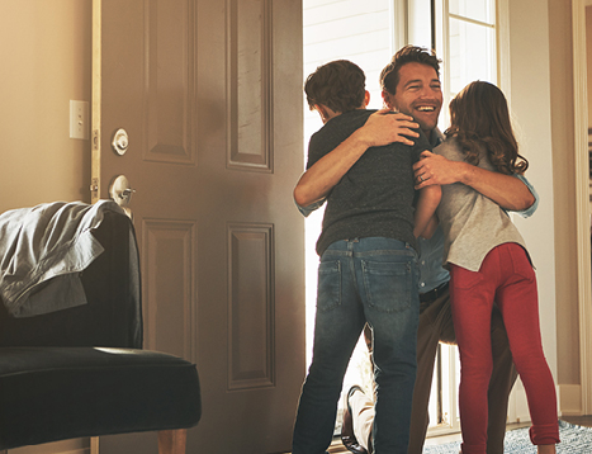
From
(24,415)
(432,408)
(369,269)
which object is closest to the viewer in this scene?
(24,415)

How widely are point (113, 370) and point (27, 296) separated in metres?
0.45

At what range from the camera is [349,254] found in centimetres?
236

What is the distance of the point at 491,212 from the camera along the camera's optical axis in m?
2.53

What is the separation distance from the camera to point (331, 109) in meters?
2.50

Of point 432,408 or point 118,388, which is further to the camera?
point 432,408

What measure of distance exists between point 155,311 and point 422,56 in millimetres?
1216

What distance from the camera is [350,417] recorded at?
2985mm

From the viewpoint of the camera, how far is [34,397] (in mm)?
1559

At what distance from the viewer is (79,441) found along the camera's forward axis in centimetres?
252

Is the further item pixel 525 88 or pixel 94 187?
pixel 525 88

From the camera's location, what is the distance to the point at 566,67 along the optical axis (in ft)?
13.9

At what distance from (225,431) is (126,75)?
124cm

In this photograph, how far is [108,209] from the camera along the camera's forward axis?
207cm

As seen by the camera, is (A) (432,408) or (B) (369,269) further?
(A) (432,408)

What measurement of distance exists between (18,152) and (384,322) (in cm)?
123

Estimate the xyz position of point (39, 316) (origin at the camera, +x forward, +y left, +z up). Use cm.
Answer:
(209, 67, -24)

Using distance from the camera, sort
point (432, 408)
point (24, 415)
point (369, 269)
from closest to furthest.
point (24, 415)
point (369, 269)
point (432, 408)

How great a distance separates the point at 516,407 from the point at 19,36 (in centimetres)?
286

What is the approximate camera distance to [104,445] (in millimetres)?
2437

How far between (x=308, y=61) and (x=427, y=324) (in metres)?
1.81

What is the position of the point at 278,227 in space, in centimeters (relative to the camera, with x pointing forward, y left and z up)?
(297, 7, 0)

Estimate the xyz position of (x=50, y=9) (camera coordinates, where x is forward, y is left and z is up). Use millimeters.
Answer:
(2519, 783, 693)
